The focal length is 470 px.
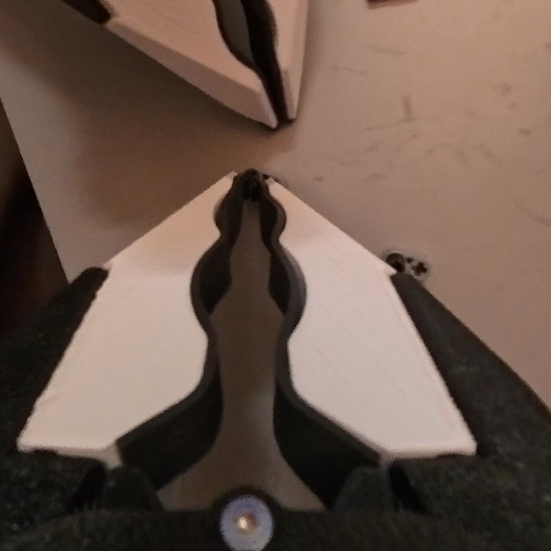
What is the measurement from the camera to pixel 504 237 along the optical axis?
6.15 inches

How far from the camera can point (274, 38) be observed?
12.1cm

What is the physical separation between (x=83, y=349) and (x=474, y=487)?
0.06m

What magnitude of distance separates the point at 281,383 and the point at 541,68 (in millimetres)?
131

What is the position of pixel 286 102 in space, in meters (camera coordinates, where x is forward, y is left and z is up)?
(0.142, -0.003, 0.055)

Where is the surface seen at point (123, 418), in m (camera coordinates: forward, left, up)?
(0.069, 0.022, -0.020)

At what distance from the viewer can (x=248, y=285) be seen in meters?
0.18

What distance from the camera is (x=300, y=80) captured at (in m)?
0.14

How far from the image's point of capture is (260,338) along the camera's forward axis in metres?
0.18

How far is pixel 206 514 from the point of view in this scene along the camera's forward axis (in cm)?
5.7

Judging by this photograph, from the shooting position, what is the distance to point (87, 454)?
6.5cm

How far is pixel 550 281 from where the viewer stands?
0.16 meters

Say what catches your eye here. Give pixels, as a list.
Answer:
- small black pin [250,189]
